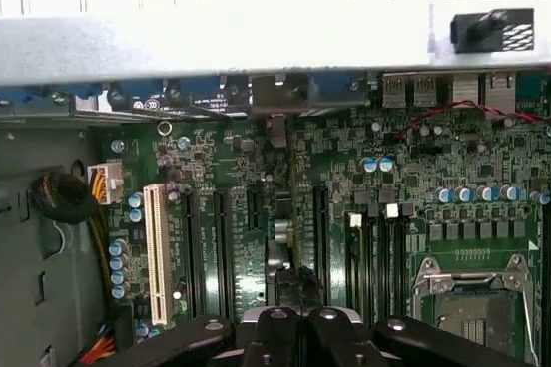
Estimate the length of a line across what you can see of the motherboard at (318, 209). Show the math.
Actual span ≈ 26.6 cm
Opposite edges: (123, 197), (547, 224)
Span in pixels = √((547 - 123)² + (224 - 197)²) = 425 px
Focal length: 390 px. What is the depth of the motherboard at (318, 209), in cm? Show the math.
Depth = focal length · actual span / span in pixels = 390 · 26.6 / 425 = 24.4 cm
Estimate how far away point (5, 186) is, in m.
0.17
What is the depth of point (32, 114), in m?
0.14
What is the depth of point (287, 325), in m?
0.10
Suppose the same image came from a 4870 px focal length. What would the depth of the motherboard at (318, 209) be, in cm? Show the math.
Depth = focal length · actual span / span in pixels = 4870 · 26.6 / 425 = 304.8 cm
